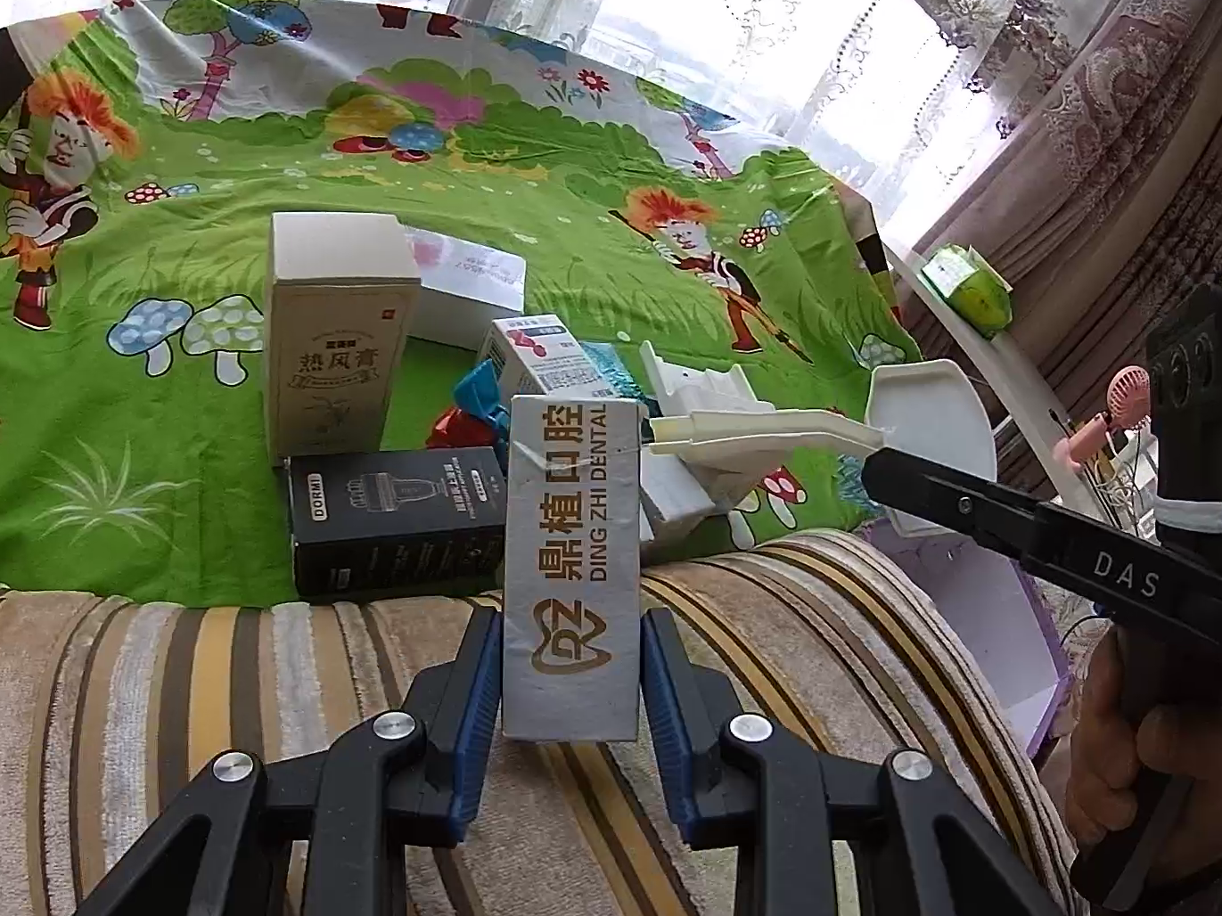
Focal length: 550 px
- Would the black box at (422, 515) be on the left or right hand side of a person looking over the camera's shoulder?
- left
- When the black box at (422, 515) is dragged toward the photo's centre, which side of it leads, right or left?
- right
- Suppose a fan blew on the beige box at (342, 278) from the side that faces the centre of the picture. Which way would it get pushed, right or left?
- left
